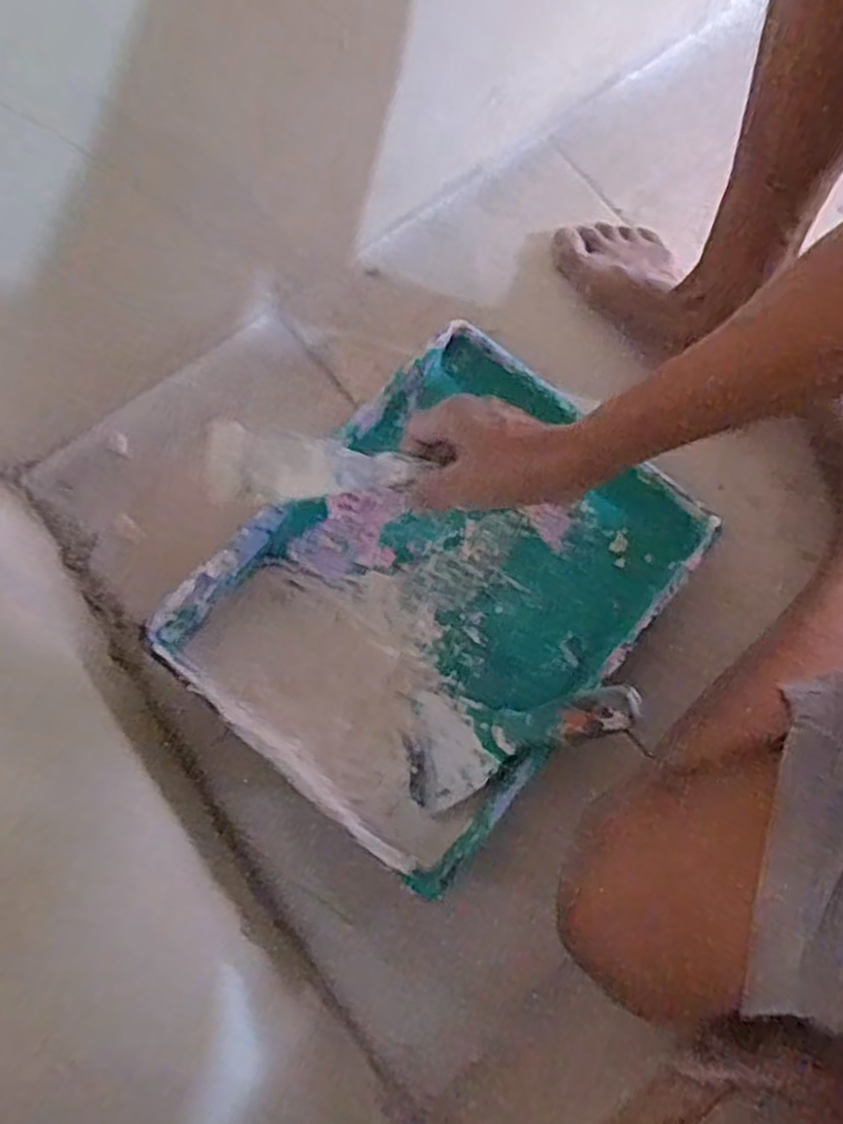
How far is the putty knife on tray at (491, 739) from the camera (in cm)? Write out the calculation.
Endpoints: (403, 732), (632, 727)
Physical size ≈ 16.0 cm
Size in pixels = √((632 - 403)² + (732 - 727)²) = 229 px
Focal length ≈ 780 px
Depth = focal length · physical size / size in pixels = 780 · 16.0 / 229 = 54.5 cm
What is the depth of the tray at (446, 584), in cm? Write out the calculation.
Endpoints: (469, 325), (180, 675)
Physical size ≈ 34.5 cm
Size in pixels = √((469 - 180)² + (675 - 325)²) = 454 px
Depth = focal length · physical size / size in pixels = 780 · 34.5 / 454 = 59.3 cm
